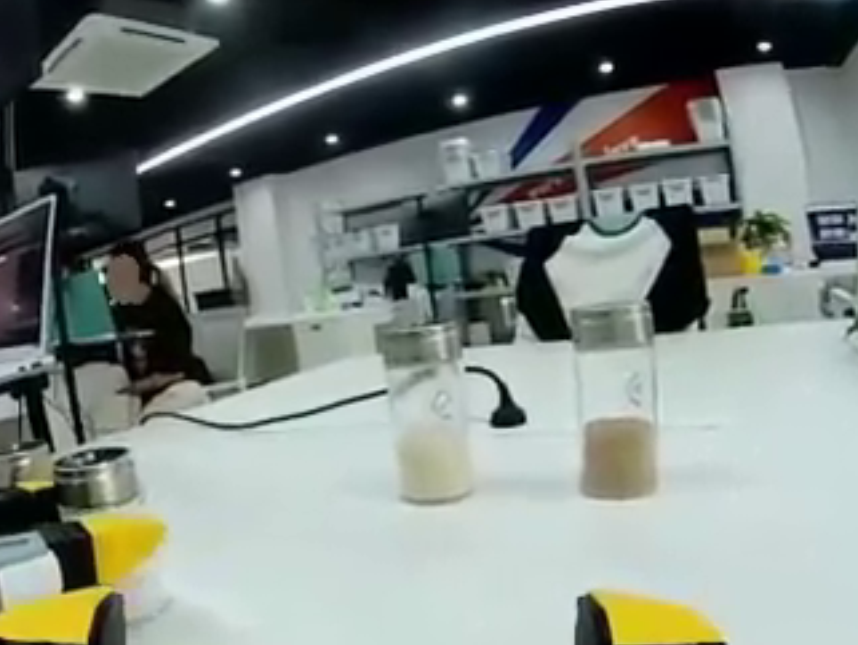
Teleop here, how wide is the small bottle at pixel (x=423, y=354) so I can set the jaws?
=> Best guess: 2.0 inches.
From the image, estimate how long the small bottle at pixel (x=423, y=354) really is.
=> It comes to about 4.7 inches.
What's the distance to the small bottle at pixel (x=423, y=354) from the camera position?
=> Roughly 14.5 inches.
